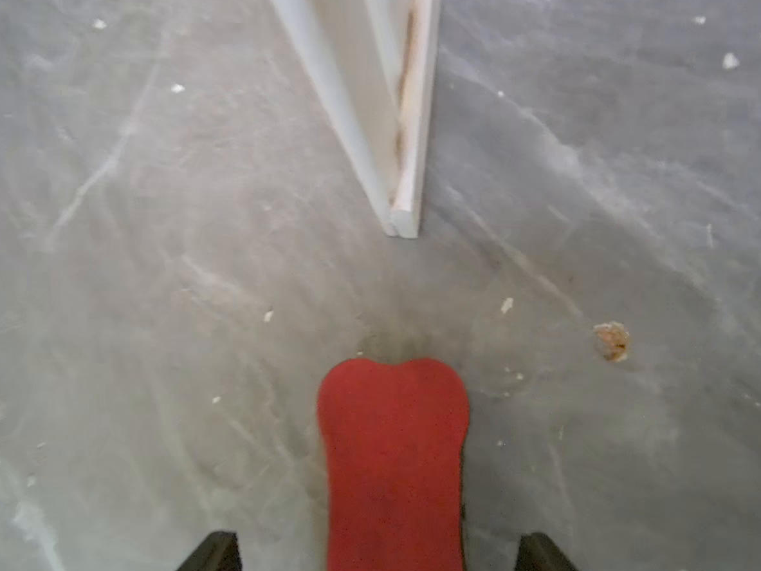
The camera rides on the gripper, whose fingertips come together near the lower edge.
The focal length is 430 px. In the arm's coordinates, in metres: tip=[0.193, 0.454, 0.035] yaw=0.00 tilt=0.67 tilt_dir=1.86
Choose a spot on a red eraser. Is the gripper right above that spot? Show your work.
Red eraser: pixel (390, 443)
Where the gripper would land: (381, 541)
Gap right in the picture ≈ 0.002 m
Gap up in the picture ≈ 0.021 m
Picture right, in the arm's axes = (cos(yaw), sin(yaw)) = (cos(0.00), sin(0.00)) = (1.000, 0.000)
Picture up, in the arm's axes = (-sin(yaw), cos(yaw)) = (0.000, 1.000)
Move = gap right * picture right + gap up * picture up = 0.002 * (1.000, 0.000) + 0.021 * (0.000, 1.000) = (0.002, 0.021) m
Target = tip + move = (0.193, 0.454) + (0.002, 0.021) = (0.195, 0.475) m
Distance to move = sqrt(0.002^2 + 0.021^2) = 0.021 m
Lined up (within 0.02 m)? 0.021 >= 0.02, so no
